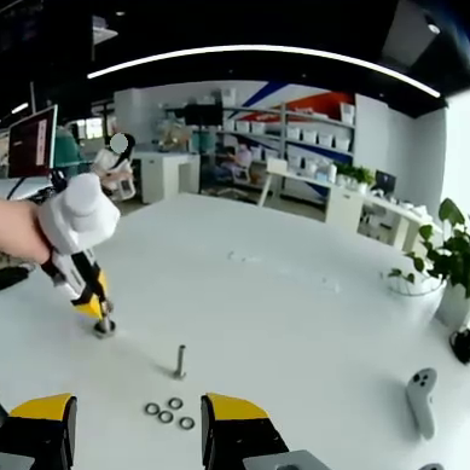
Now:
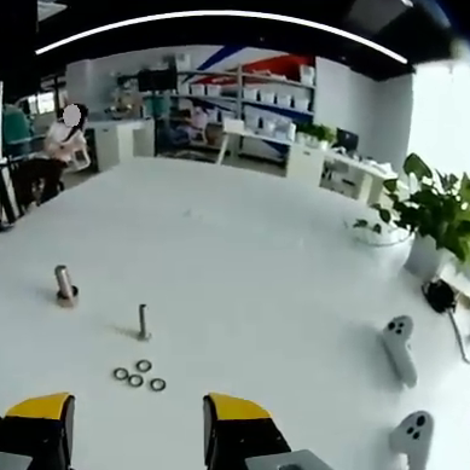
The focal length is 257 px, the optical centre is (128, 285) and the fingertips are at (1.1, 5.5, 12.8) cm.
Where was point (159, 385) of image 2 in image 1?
[188, 423]
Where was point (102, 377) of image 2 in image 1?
[133, 411]
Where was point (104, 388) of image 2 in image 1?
[134, 421]
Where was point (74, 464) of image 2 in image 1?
out of view
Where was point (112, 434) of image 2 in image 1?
[137, 466]
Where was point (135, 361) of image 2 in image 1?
[168, 399]
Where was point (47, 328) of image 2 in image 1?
[82, 356]
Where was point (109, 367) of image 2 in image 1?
[141, 402]
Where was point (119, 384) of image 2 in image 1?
[149, 419]
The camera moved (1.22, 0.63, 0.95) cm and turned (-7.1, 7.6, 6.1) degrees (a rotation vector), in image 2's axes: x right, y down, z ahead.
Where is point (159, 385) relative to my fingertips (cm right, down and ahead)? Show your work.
Match in image 1: (188, 423)
Lens distortion: too large to triangulate
Depth ≈ 28.2 cm
Right of the camera ≈ 3.7 cm
Down from the camera ≈ 11.7 cm
Offset = (right, down, depth) - fingertips = (3.7, 11.7, 28.2) - (1.1, 5.5, 12.8) = (2.6, 6.2, 15.4) cm
Between the fingers? no
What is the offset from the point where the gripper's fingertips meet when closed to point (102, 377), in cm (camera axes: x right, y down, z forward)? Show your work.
Match in image 1: (133, 411)
Lens distortion: too large to triangulate
Depth ≈ 29.5 cm
Right of the camera ≈ -3.2 cm
Down from the camera ≈ 11.2 cm
Offset = (right, down, depth) - fingertips = (-3.2, 11.2, 29.5) - (1.1, 5.5, 12.8) = (-4.3, 5.7, 16.7) cm
Between the fingers? no
